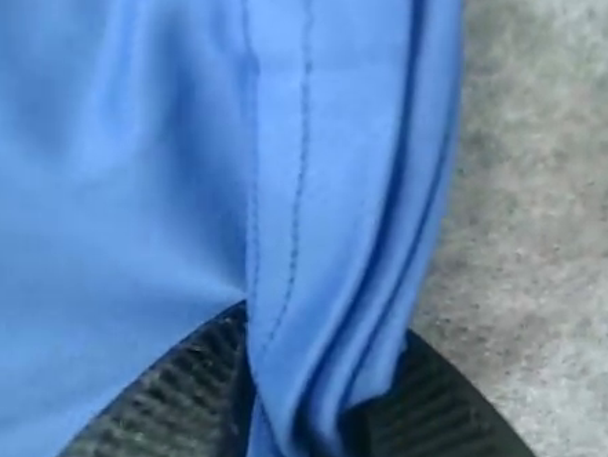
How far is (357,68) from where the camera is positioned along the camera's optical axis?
85mm

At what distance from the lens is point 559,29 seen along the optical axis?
0.09m

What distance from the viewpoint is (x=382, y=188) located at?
9.0 cm

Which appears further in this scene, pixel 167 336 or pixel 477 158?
pixel 167 336

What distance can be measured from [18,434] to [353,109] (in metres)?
0.11

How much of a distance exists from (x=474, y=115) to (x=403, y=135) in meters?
0.02

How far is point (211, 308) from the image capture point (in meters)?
0.12

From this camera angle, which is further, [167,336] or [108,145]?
[167,336]

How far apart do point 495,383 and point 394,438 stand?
0.153ft

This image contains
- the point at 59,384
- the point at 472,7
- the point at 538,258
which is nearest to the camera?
the point at 472,7

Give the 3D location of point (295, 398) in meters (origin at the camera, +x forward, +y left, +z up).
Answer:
(0.105, 0.001, -0.028)

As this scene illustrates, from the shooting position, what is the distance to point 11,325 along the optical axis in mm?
130

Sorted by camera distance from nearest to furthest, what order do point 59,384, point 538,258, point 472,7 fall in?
point 472,7
point 538,258
point 59,384

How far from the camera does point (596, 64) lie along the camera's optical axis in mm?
92

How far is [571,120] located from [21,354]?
0.12 meters

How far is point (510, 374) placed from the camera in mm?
128

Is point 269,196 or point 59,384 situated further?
point 59,384

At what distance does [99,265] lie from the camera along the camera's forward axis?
12.2 cm

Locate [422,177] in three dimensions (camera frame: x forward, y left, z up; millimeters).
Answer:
(93, -18, 8)

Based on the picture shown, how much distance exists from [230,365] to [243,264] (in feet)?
0.07

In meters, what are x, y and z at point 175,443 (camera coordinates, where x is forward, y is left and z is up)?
(0.090, 0.018, -0.030)

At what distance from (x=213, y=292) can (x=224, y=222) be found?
1.6cm

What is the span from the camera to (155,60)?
10.0cm
